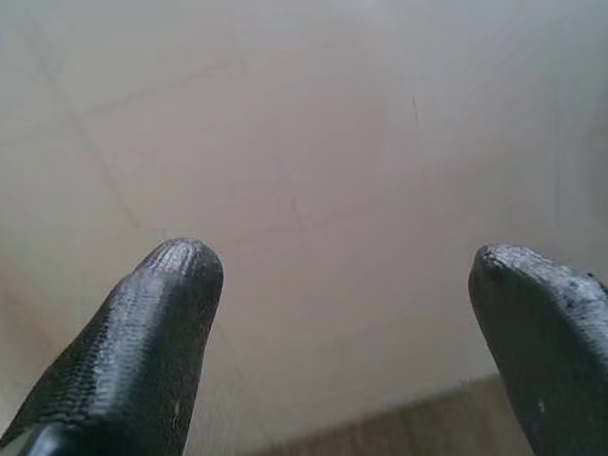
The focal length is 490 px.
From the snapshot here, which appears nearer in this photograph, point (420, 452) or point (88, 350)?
point (88, 350)

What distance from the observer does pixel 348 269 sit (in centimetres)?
80.9

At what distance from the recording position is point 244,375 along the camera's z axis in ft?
2.995

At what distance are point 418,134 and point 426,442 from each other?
58.7 centimetres

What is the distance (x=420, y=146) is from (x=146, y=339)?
2.214ft

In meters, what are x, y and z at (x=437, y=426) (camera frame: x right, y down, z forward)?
(0.255, 0.379, 0.946)

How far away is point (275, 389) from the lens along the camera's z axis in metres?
0.947

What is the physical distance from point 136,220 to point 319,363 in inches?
16.80

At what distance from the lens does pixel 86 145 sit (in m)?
0.645

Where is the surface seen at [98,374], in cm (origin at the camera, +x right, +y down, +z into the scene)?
(-2.4, 1.7, 5.9)

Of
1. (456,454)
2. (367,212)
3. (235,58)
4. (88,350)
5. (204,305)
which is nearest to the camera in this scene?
(88,350)

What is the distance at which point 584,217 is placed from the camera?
2.707 ft

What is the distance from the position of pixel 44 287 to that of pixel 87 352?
86.2 cm

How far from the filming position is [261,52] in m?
0.583

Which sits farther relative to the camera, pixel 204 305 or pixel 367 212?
pixel 367 212

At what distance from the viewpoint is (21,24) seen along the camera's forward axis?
0.542 meters

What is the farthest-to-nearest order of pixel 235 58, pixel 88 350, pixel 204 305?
pixel 235 58 → pixel 204 305 → pixel 88 350

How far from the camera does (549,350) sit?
7.3 centimetres

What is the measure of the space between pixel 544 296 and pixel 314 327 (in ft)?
2.655

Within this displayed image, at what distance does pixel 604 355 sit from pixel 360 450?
3.205 feet

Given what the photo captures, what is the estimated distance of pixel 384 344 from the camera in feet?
3.000

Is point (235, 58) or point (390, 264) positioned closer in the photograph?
point (235, 58)

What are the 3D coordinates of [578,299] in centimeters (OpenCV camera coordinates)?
(4.0, 1.0, 7.0)
